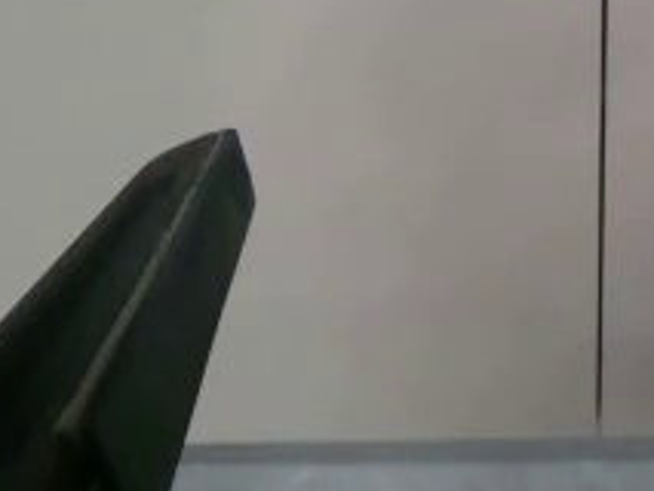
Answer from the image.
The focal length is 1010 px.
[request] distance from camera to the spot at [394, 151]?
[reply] about 53.0 centimeters
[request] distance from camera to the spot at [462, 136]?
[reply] about 51.5 centimeters
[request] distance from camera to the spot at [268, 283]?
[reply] about 62.0 centimeters
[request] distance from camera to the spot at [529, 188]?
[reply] about 53.7 centimeters
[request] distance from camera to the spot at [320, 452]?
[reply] about 87.1 centimeters
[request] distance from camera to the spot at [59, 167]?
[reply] about 56.8 centimeters
